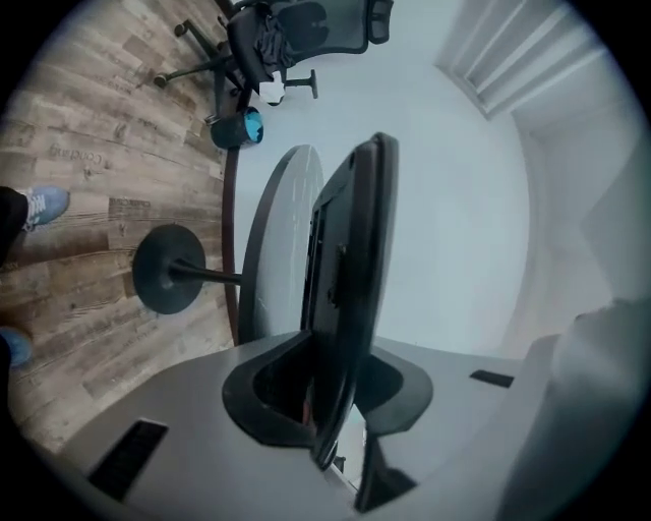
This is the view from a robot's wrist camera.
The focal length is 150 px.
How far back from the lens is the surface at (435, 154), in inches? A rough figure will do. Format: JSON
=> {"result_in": 29}
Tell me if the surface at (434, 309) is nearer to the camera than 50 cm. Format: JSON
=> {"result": false}
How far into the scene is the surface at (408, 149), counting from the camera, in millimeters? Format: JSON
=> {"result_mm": 748}
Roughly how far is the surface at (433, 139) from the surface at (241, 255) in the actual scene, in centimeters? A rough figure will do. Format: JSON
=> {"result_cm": 147}
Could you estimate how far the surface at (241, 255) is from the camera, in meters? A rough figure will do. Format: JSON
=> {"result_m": 0.93}
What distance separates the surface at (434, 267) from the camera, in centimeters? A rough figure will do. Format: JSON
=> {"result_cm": 85}
